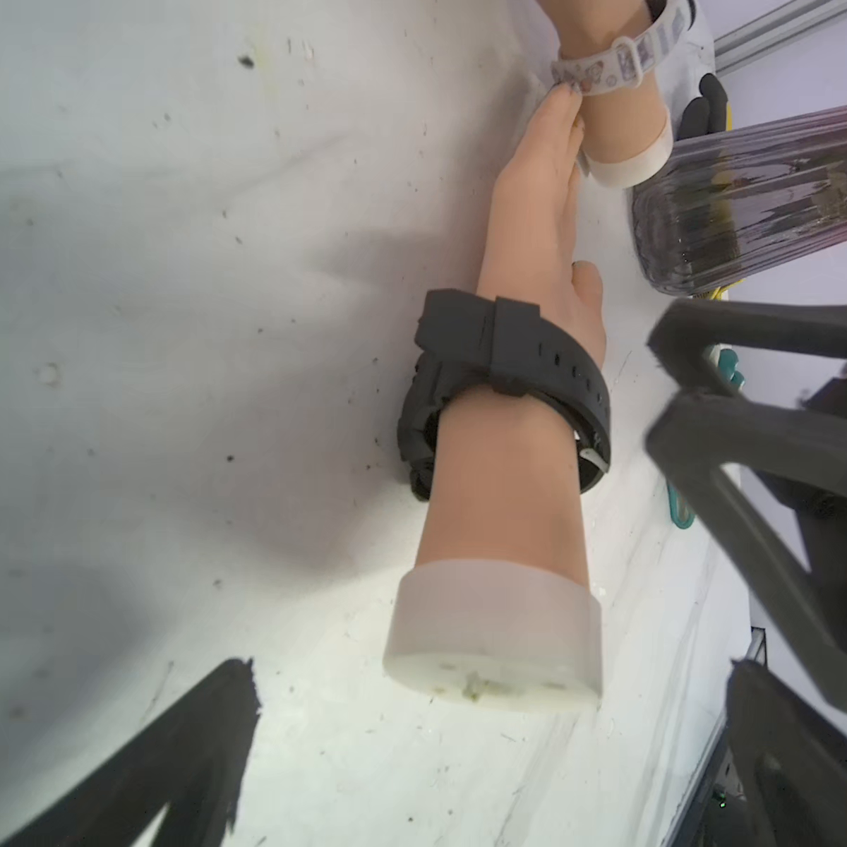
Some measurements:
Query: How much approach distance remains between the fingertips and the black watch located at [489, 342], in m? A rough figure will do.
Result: Approximately 0.06 m
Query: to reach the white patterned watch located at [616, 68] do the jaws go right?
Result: Yes
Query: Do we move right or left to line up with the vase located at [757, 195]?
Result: Right
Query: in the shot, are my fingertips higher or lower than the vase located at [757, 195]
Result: Lower
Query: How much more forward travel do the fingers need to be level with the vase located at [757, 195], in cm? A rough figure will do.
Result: Approximately 28 cm
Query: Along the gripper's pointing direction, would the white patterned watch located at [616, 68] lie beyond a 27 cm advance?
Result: No
